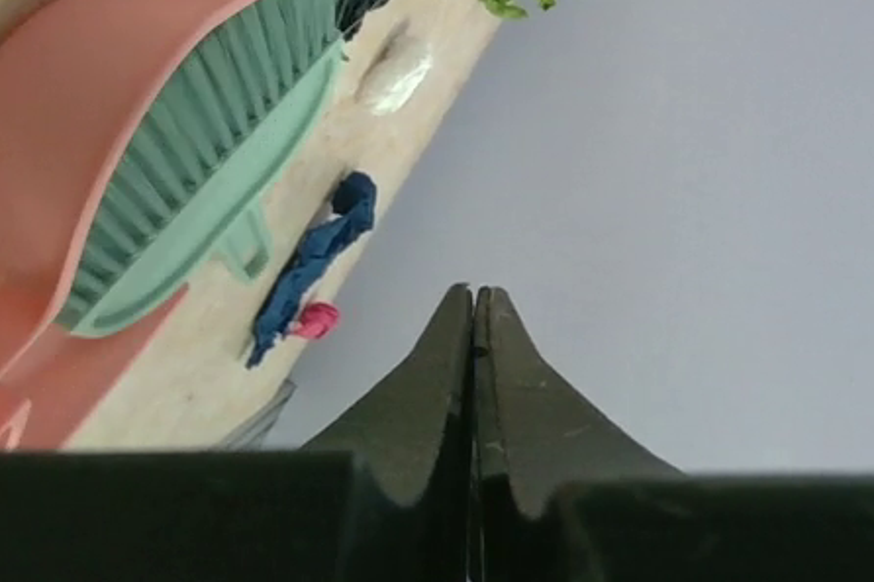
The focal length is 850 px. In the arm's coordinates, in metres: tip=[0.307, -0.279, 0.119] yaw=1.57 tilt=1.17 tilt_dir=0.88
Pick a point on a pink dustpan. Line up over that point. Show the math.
Pink dustpan: at (32, 187)
Where the gripper would land: (109, 100)
Offset right in the image ≈ -0.020 m
Offset up in the image ≈ -0.003 m
Image right, in the arm's axes = (cos(yaw), sin(yaw)) = (cos(1.57), sin(1.57)) = (0.001, 1.000)
Image up, in the arm's axes = (-sin(yaw), cos(yaw)) = (-1.000, 0.001)
Move = offset right · image right + offset up · image up = -0.020 · (0.001, 1.000) + (-0.003) · (-1.000, 0.001) = (0.003, -0.020) m
New position = tip + move = (0.307, -0.279) + (0.003, -0.020) = (0.310, -0.299) m
Distance to move = √(0.003² + (-0.020)²) = 0.02022 m
Lined up before moving (within 0.02 m)? 0.02022 ≥ 0.02, so no
